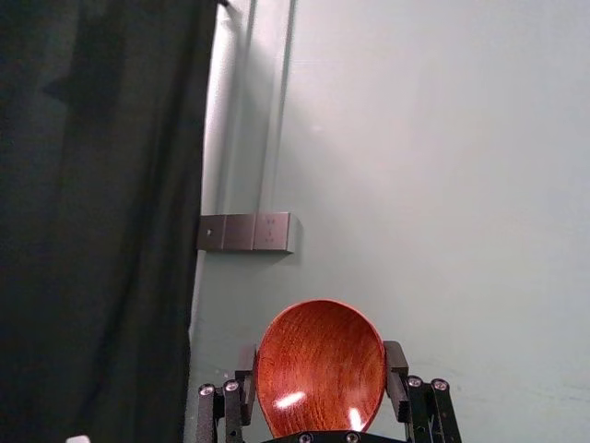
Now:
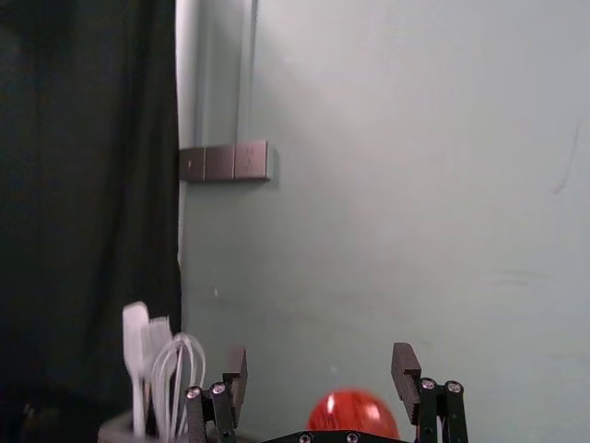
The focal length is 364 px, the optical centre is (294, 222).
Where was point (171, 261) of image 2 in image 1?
[181, 335]
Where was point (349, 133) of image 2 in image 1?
[378, 206]
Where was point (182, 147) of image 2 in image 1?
[203, 214]
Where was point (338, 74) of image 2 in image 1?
[367, 144]
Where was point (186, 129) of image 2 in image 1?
[209, 196]
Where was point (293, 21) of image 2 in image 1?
[322, 92]
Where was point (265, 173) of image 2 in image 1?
[285, 246]
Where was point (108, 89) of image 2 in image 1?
[133, 157]
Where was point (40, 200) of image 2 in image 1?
[49, 267]
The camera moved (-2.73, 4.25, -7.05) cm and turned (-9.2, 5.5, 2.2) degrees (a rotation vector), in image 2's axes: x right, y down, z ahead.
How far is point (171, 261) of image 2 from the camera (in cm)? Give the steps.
Same point in image 1: (181, 335)
Lens distortion: small
Corrected for the turn = (181, 335) rotated by (9.2, -5.5, -2.2) degrees = (150, 281)
Disparity in x = 150 − 171 = -21 px
Pixels from centre = 150 − 294 = -144 px
Depth = (focal length × move right − pixels from centre × move ahead) ÷ disparity = (364 × (-2.73) − (-144) × (-7.05)) ÷ (-21) = (-993.72 − 1015.2) ÷ (-21) = -2008.92 ÷ (-21) = 95.7 cm
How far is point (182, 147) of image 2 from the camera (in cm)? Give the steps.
Same point in image 1: (203, 214)
Lens distortion: small
Corrected for the turn = (203, 214) rotated by (9.2, -5.5, -2.2) degrees = (162, 158)
Disparity in x = 162 − 182 = -20 px
Pixels from centre = 162 − 294 = -132 px
Depth = (focal length × move right − pixels from centre × move ahead) ÷ disparity = (364 × (-2.73) − (-132) × (-7.05)) ÷ (-20) = (-993.72 − 930.6) ÷ (-20) = -1924.32 ÷ (-20) = 96.2 cm
